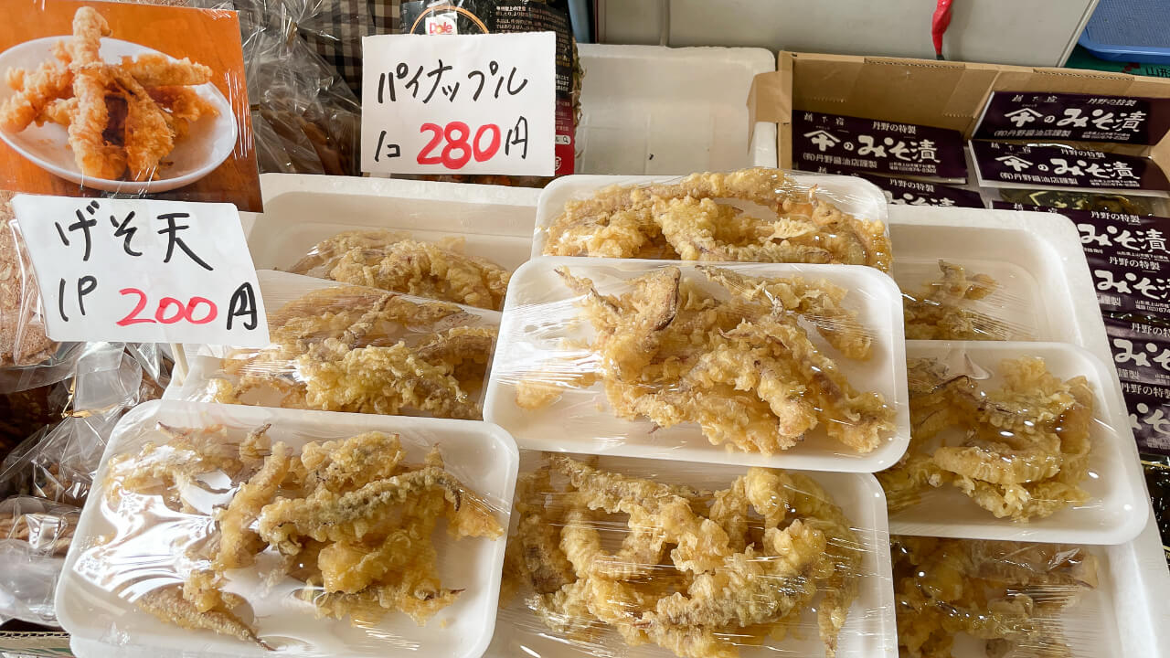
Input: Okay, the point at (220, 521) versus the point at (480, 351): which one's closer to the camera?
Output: point at (220, 521)
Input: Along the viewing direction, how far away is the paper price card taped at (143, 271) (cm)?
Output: 38.8
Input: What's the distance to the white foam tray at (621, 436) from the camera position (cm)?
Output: 39.2
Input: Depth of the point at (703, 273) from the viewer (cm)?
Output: 42.8
